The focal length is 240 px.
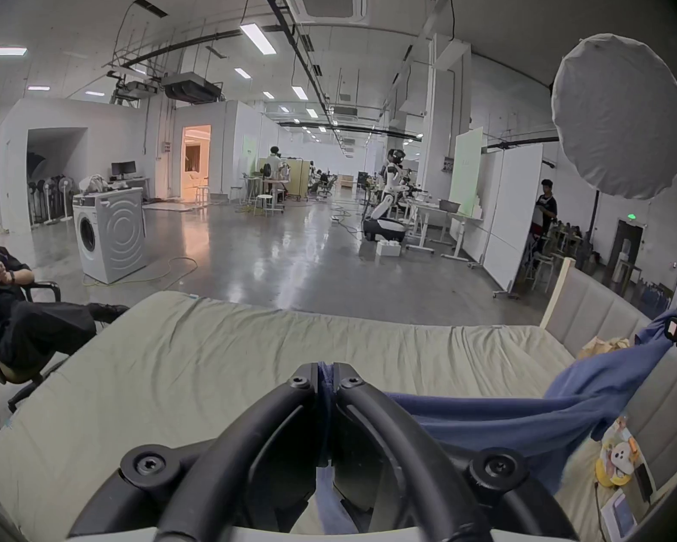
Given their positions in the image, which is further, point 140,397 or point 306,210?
point 306,210

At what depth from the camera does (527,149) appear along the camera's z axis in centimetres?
204.7

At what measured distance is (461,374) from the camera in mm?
736

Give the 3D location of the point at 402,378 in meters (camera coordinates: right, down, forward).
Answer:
(0.203, 0.340, 0.714)

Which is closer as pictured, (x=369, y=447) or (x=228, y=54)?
(x=369, y=447)

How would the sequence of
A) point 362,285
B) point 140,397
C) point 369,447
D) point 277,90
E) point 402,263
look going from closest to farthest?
point 369,447 < point 140,397 < point 362,285 < point 402,263 < point 277,90

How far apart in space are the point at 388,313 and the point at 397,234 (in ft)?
6.631

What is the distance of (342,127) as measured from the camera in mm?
6093

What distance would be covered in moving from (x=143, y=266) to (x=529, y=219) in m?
4.177

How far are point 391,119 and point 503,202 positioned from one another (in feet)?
15.923

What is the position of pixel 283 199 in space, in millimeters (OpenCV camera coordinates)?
(-1454, -1889, 6209)

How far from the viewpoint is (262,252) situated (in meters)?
2.998

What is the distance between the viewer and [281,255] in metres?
2.980

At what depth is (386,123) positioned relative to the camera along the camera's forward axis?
6.221 m

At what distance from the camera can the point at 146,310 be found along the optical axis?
814 mm

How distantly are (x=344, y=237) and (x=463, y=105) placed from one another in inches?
176.51

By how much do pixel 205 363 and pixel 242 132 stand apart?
22.196 feet

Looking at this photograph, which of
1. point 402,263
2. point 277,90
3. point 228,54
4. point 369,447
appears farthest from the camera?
point 277,90

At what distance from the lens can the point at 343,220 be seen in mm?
5084

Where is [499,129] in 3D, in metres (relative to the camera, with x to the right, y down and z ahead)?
(4.431, -3.732, 4.968)

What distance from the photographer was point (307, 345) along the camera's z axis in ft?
2.683

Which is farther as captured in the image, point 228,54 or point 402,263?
point 228,54

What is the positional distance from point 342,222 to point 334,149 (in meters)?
2.880
